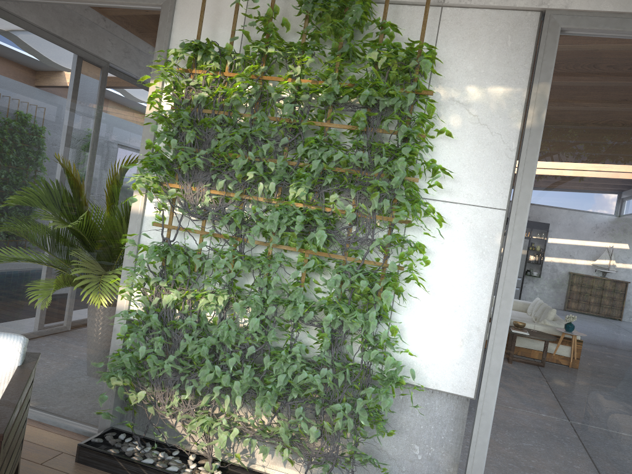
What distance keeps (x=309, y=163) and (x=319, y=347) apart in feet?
3.18

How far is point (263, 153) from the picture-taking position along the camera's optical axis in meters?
2.87

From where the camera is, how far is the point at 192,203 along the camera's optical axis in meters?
2.95

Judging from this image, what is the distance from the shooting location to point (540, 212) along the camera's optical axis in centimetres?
264

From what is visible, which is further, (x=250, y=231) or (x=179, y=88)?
(x=179, y=88)

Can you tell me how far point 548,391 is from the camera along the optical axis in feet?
8.60

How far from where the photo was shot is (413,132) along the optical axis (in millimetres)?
2579

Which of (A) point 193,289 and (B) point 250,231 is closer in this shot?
(B) point 250,231

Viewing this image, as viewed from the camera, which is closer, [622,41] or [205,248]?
[622,41]

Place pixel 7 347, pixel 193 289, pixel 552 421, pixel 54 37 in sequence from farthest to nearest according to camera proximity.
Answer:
pixel 54 37 > pixel 193 289 > pixel 552 421 > pixel 7 347

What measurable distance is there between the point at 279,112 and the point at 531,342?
175 centimetres

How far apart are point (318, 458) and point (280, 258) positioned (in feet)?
3.70

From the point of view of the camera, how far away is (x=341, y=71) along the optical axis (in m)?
2.74

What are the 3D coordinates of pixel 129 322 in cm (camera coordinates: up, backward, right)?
(-50, -323, -110)

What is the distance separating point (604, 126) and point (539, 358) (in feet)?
3.74

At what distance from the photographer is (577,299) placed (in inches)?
102

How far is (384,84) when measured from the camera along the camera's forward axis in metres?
2.62

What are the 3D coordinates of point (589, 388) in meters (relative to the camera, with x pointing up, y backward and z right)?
(-0.71, -2.58, 1.28)

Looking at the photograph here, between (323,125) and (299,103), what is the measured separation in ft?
0.68

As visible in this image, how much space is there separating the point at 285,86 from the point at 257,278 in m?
0.98

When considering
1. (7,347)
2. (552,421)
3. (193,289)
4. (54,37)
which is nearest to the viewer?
(7,347)

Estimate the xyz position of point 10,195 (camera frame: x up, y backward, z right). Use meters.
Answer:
(0.26, -3.48, -1.94)

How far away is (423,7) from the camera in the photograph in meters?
2.78
